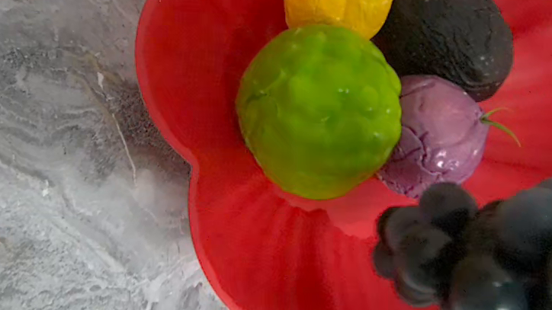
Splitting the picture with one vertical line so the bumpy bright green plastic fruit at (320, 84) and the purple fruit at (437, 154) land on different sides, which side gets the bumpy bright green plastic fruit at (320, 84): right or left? left
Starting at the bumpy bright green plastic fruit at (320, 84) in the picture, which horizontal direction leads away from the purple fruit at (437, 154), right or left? left
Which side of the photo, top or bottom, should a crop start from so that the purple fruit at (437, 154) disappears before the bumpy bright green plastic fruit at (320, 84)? bottom
